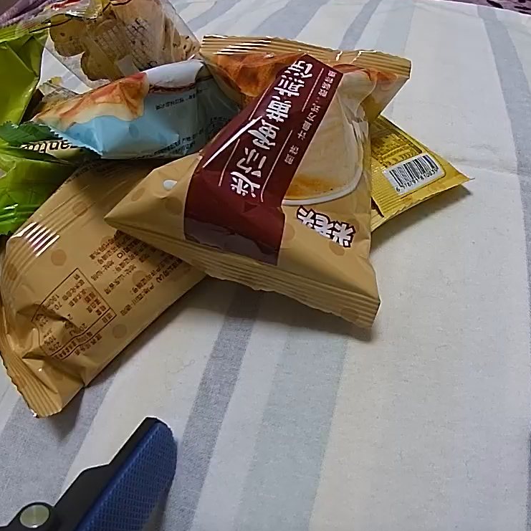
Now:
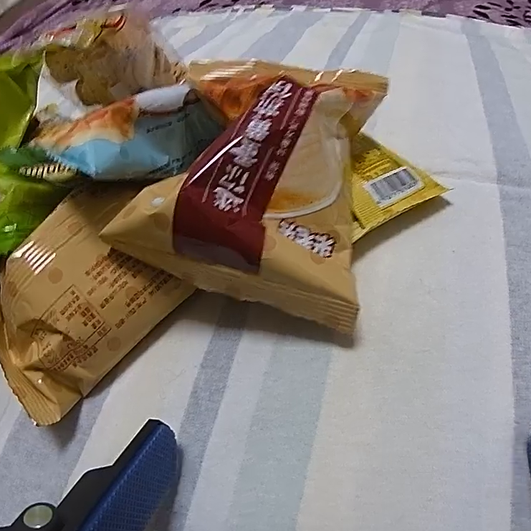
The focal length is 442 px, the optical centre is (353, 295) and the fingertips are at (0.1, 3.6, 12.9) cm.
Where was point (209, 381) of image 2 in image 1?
[219, 373]
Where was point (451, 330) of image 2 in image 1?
[471, 326]
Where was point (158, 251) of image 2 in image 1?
[167, 236]
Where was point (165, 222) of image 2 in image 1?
[177, 206]
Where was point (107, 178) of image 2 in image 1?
[115, 156]
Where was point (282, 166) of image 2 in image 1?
[302, 150]
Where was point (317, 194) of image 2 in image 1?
[338, 181]
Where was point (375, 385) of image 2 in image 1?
[391, 381]
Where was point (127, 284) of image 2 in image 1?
[135, 268]
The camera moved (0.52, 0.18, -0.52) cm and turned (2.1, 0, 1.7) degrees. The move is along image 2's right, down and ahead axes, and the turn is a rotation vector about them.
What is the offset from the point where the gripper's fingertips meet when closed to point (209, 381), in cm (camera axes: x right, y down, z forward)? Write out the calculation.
Same point in image 1: (219, 373)
Lens distortion: too large to triangulate
Depth ≈ 12.8 cm
Right of the camera ≈ -4.4 cm
Down from the camera ≈ 2.6 cm
From the fingertips = (right, down, depth) - fingertips = (-4.4, 2.6, 12.8) - (0.1, 3.6, 12.9) = (-4.5, -1.0, -0.1) cm
Would the fingertips close on that exact spot? maybe
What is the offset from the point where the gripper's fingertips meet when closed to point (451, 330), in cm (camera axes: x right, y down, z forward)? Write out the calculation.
Same point in image 1: (471, 326)
Lens distortion: small
Corrected for the turn = (471, 326) rotated by (-2.1, 0, -1.7) degrees = (472, 339)
Parallax in x = 472 - 451 = 21 px
Pixels from centre = 472 - 353 = 119 px
Depth = (focal length * move right - pixels from centre * move ahead) / parallax = (442 * 0.52 - 119 * (-0.52)) / 21 = (229.84 - (-61.88)) / 21 = 291.72 / 21 = 13.9 cm
Right of the camera = (x - centre x) * depth / focal length = (451 - 353) * 13.9 / 442 = 3.1 cm
Down from the camera = (y - centre y) * depth / focal length = (330 - 295) * 13.9 / 442 = 1.1 cm
From the fingertips = (right, down, depth) - fingertips = (3.1, 1.1, 13.9) - (0.1, 3.6, 12.9) = (3.0, -2.5, 1.0) cm
Would the fingertips close on that exact spot? no
